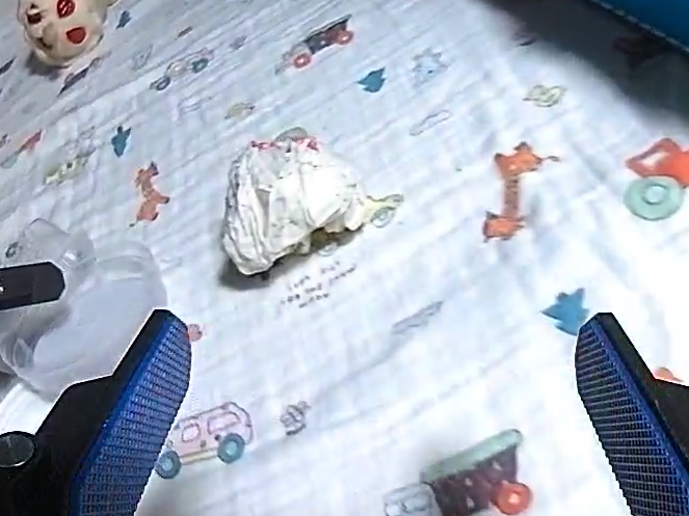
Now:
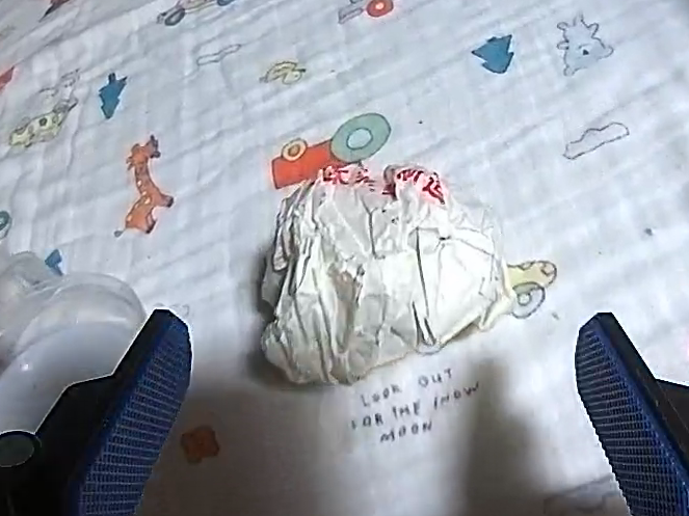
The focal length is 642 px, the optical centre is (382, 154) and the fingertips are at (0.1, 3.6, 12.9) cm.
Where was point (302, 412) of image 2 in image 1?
[252, 300]
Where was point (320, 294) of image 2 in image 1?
[250, 203]
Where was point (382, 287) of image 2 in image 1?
[282, 194]
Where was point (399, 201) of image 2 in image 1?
[293, 152]
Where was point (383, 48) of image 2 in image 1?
[303, 87]
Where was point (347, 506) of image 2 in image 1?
[279, 348]
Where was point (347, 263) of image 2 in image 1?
[263, 183]
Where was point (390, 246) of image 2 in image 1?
[286, 173]
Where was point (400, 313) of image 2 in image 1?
[293, 207]
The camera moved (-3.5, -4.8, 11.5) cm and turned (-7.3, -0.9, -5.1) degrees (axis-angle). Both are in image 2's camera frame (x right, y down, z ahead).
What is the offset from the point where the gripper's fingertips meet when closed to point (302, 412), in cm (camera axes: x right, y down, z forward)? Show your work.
Match in image 1: (252, 300)
Lens distortion: large, but it mostly cancels out here
With the camera's turn undone = (252, 300) rotated by (7.3, 0.9, 5.1) degrees = (256, 204)
Parallax in y = 204 - 412 = -208 px
Pixels from centre = 204 - 154 = 50 px
Depth = (focal length * move down - pixels from centre * move ahead) / parallax = (642 * (-4.8) - 50 * 11.5) / (-208) = (-3081.6 - 575) / (-208) = -3656.6 / (-208) = 17.6 cm
Right of the camera ≈ -2.3 cm
Down from the camera ≈ 7.6 cm
From the fingertips = (right, down, depth) - fingertips = (-2.3, 7.6, 17.6) - (0.1, 3.6, 12.9) = (-2.4, 4.0, 4.7) cm
Between the fingers? no
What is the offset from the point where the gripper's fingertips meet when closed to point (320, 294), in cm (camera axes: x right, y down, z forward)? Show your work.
Match in image 1: (250, 203)
Lens distortion: small
With the camera's turn undone = (250, 203) rotated by (7.3, 0.9, 5.1) degrees = (260, 110)
Parallax in y = 110 - 294 = -184 px
Pixels from centre = 110 - 154 = -44 px
Depth = (focal length * move down - pixels from centre * move ahead) / parallax = (642 * (-4.8) - (-44) * 11.5) / (-184) = (-3081.6 - (-506)) / (-184) = -2575.6 / (-184) = 14.0 cm
Right of the camera = (x - centre x) * depth / focal length = (320 - 382) * 14.0 / 642 = -1.4 cm
Down from the camera = (y - centre y) * depth / focal length = (294 - 154) * 14.0 / 642 = 3.1 cm
From the fingertips = (right, down, depth) - fingertips = (-1.4, 3.1, 14.0) - (0.1, 3.6, 12.9) = (-1.5, -0.5, 1.1) cm
Between the fingers? maybe
